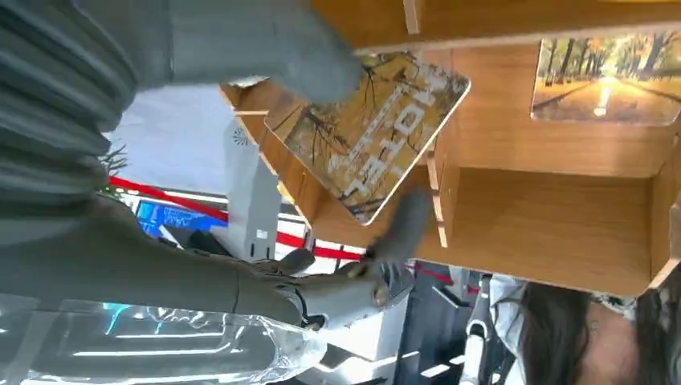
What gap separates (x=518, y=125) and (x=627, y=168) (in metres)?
0.062

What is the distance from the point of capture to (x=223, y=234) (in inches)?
47.54

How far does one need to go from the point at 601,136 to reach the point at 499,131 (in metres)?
0.046

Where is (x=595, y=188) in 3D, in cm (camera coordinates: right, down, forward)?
(13.9, -0.3, 18.8)

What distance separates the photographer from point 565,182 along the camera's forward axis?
19.6 centimetres

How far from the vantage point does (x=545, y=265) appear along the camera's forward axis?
18.5 centimetres

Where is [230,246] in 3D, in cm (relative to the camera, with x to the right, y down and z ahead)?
(-38.0, 17.7, 118.5)

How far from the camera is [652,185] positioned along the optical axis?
0.178m

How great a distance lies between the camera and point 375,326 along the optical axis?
5.115m

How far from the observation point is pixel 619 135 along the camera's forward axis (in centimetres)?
16.5

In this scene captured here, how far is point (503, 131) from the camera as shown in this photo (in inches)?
7.39

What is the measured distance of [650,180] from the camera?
0.588 ft

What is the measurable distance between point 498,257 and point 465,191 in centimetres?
4.5

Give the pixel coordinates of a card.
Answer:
[373, 129]
